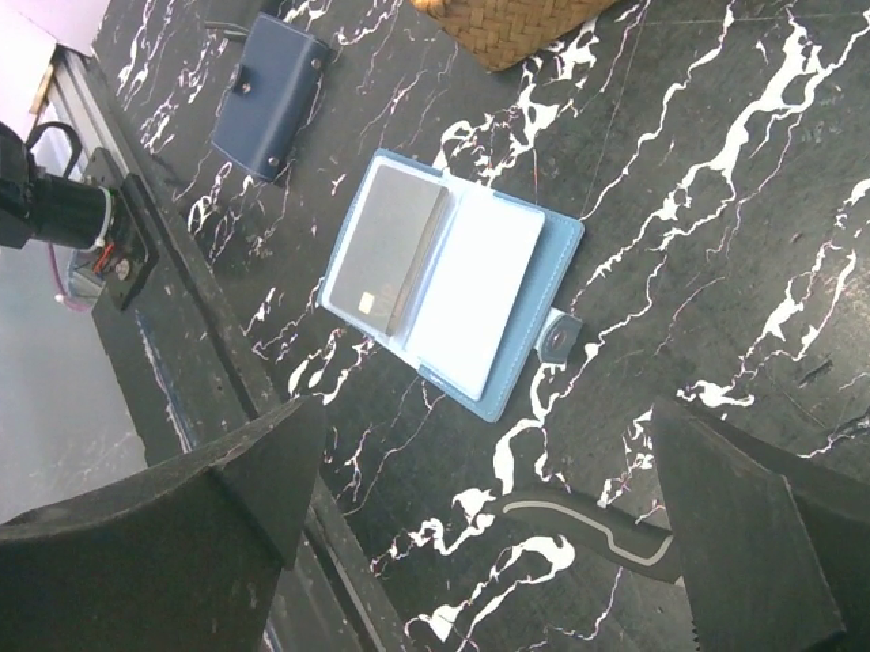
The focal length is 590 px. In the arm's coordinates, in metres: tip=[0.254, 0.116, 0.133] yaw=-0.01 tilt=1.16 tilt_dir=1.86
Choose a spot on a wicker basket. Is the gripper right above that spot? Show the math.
Wicker basket: pixel (503, 27)
Where the gripper would land: (636, 420)
Gap right in the image ≈ -0.041 m
Gap up in the image ≈ 0.187 m
Image right, in the arm's axes = (cos(yaw), sin(yaw)) = (cos(-0.01), sin(-0.01)) = (1.000, -0.010)
Image up, in the arm's axes = (-sin(yaw), cos(yaw)) = (0.010, 1.000)
Move = gap right · image right + gap up · image up = -0.041 · (1.000, -0.010) + 0.187 · (0.010, 1.000) = (-0.039, 0.187) m
Goal = tip + move = (0.254, 0.116) + (-0.039, 0.187) = (0.215, 0.303) m
Distance to move = √((-0.039)² + 0.187²) = 0.191 m
Lined up (within 0.02 m)? 0.191 ≥ 0.02, so no
